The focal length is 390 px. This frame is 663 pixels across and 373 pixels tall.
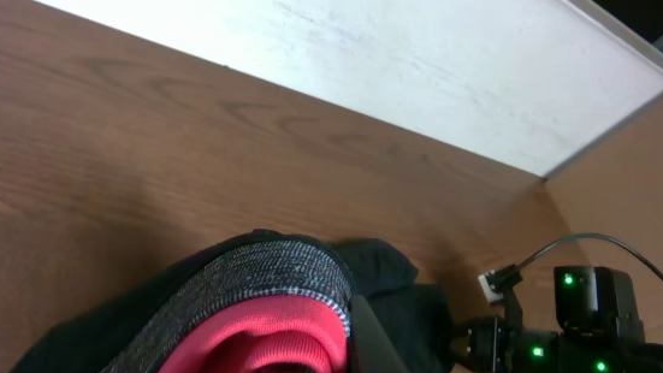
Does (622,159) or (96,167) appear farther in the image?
(622,159)

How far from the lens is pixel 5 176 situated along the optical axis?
0.385 meters

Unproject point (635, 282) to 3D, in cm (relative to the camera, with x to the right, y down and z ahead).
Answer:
(65.6, 20.6, 85.2)

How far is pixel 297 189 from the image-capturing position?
0.585 meters

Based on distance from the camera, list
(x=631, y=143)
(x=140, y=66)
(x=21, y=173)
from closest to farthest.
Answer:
1. (x=21, y=173)
2. (x=140, y=66)
3. (x=631, y=143)

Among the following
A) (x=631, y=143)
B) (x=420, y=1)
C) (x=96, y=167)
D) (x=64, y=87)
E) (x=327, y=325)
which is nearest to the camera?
(x=327, y=325)

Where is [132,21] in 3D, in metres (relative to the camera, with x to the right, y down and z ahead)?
(-0.303, -0.253, 0.581)

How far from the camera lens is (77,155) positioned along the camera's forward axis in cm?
43.7

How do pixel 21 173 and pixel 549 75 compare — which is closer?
pixel 21 173

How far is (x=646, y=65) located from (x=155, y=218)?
976 millimetres

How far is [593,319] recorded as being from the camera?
0.400 metres

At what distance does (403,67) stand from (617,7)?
44.7 centimetres

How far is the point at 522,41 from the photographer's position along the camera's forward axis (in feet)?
2.363

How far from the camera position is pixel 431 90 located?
2.551 ft

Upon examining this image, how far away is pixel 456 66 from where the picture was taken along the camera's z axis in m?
0.742

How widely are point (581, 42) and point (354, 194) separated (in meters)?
0.536

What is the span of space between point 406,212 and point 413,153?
17.8 centimetres

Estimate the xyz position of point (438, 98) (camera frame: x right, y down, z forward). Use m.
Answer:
(0.218, -0.181, 0.798)

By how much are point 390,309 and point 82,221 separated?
38.6 cm

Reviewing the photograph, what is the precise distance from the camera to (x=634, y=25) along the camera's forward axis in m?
0.797

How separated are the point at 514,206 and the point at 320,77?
1.776 feet

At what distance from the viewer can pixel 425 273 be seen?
0.620 meters
